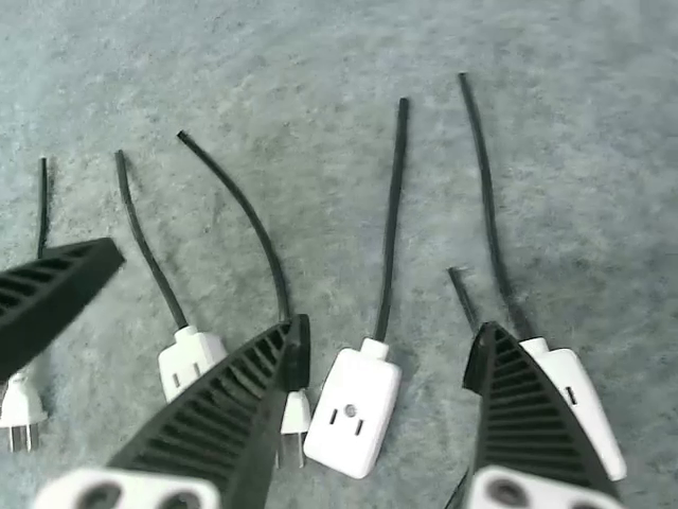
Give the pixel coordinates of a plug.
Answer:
(291, 414)

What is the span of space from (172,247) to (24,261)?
0.361 ft

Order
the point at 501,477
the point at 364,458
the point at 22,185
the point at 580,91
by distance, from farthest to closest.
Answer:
the point at 22,185, the point at 580,91, the point at 364,458, the point at 501,477

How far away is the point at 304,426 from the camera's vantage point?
0.23 meters

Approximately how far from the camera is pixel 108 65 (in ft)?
1.09

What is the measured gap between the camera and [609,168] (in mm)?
220

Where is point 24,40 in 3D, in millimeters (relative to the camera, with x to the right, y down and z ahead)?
(-252, -167, 370)

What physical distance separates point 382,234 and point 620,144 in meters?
0.12

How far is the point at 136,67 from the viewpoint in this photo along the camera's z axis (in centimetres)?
32.5

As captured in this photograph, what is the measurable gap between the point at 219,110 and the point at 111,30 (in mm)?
123

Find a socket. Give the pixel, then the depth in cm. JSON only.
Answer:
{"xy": [353, 414], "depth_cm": 21.1}

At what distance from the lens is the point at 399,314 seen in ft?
0.76

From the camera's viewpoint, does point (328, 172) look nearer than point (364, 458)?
No

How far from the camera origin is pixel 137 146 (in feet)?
1.01

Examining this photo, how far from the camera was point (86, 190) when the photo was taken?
31.1 centimetres

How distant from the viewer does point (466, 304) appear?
0.721ft

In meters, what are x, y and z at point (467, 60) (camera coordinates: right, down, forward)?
(0.064, -0.104, 0.256)

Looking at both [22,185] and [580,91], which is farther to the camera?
[22,185]

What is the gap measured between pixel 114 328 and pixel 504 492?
260 mm
